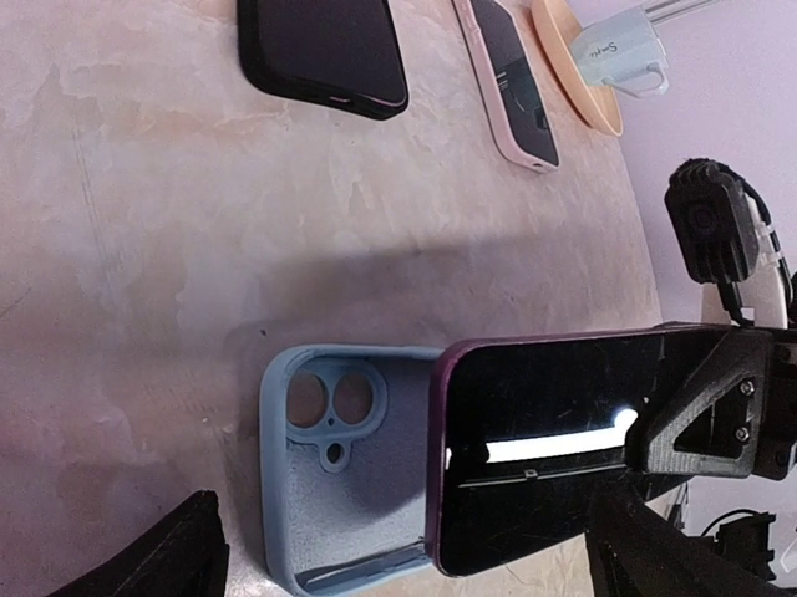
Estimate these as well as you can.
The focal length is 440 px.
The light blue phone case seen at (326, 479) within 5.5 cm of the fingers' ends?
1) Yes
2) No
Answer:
1
